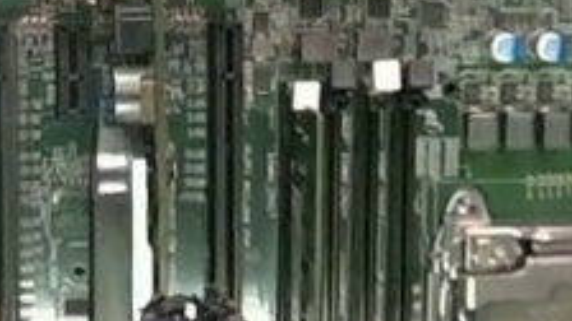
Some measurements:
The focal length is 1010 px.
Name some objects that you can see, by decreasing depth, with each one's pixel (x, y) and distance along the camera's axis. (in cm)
- blue capacitor: [506, 47], 27.0 cm
- black RAM slot: [223, 39], 26.5 cm

